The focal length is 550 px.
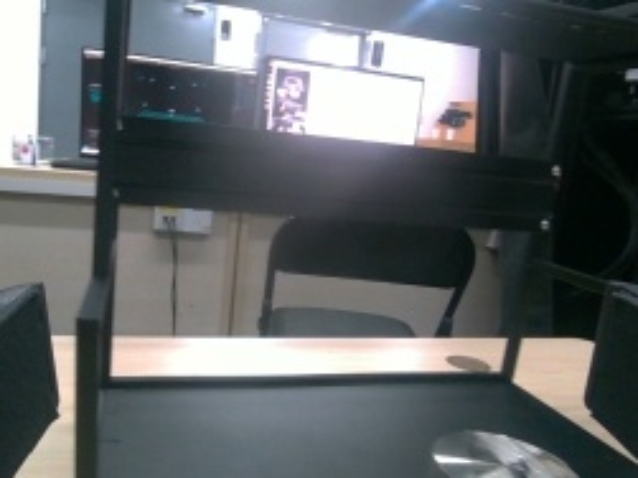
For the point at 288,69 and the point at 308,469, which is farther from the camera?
the point at 288,69

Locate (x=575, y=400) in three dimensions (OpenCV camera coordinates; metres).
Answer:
(0.276, 0.176, 0.619)

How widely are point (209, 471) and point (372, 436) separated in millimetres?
142

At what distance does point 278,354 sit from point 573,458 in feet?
1.019

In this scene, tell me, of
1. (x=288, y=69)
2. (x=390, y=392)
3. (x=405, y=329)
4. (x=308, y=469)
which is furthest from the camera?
(x=288, y=69)

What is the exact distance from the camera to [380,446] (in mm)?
426

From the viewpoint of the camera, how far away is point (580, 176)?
68.78 inches

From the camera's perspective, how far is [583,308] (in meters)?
1.706

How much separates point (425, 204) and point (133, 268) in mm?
1376

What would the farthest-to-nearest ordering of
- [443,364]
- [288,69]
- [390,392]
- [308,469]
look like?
[288,69] → [443,364] → [390,392] → [308,469]

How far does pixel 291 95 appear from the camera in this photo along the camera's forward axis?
2.143 m

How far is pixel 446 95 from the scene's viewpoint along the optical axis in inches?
163.62

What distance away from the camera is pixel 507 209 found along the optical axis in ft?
1.811

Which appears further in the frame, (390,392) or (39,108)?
(39,108)

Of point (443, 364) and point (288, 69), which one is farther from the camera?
point (288, 69)

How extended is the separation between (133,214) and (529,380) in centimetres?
133.4

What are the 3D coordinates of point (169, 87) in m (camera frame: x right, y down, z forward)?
(-0.565, -0.565, 2.053)

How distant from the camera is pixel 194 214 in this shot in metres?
1.759

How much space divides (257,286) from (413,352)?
1.191 meters

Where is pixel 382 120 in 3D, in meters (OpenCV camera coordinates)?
(0.246, -0.470, 2.272)

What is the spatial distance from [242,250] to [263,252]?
0.232 feet

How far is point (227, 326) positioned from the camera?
6.029ft

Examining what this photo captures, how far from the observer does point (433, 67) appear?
4.115 m
